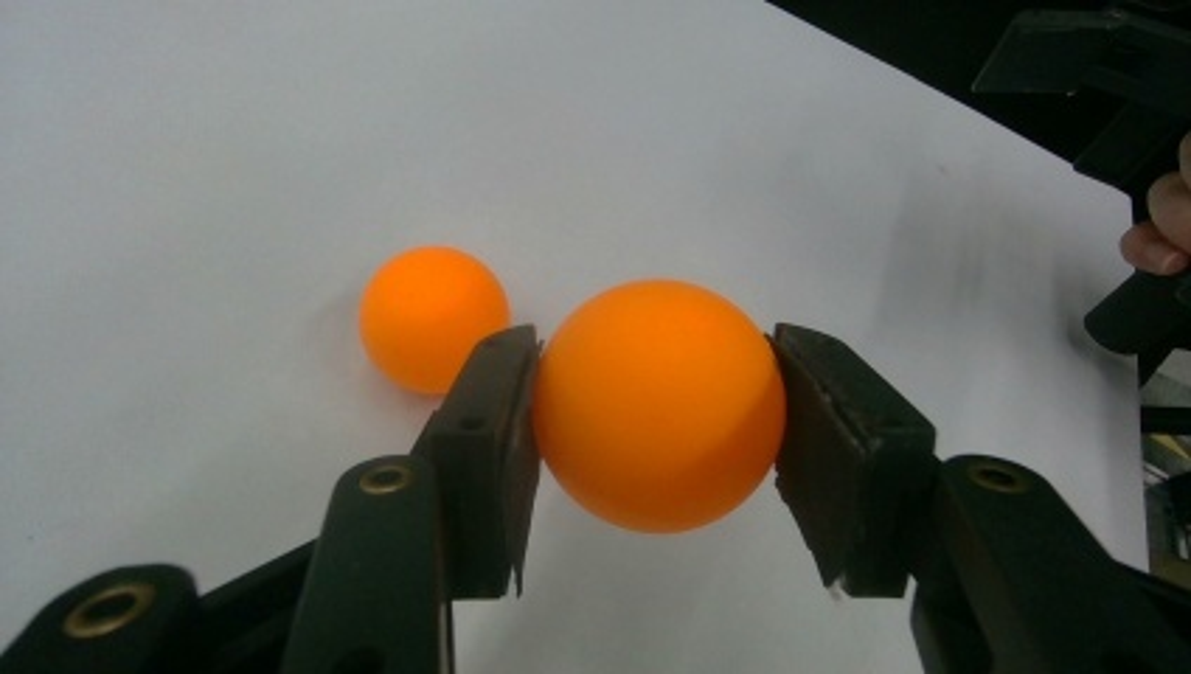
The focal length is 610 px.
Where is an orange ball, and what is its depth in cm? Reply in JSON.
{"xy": [658, 394], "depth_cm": 7.4}
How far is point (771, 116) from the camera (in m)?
0.31
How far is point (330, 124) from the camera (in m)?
0.22
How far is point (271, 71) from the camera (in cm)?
23.3
